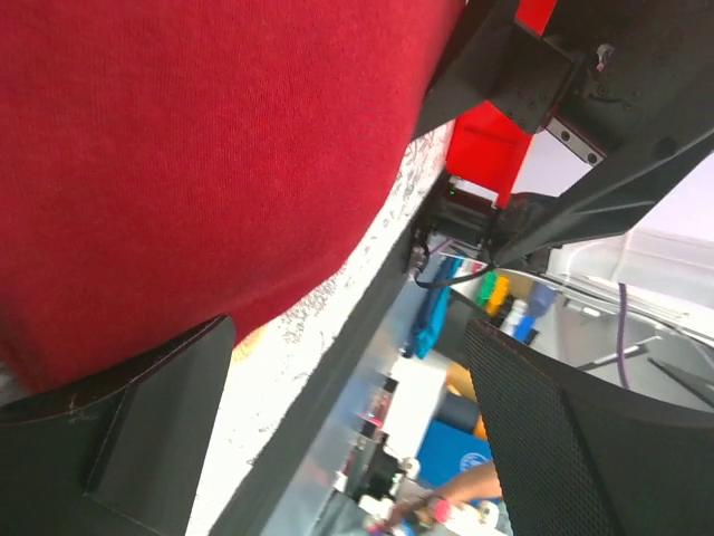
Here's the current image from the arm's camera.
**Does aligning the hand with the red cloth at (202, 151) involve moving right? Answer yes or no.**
no

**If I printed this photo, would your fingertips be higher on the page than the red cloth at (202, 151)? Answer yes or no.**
no

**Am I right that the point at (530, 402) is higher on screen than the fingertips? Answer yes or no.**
no

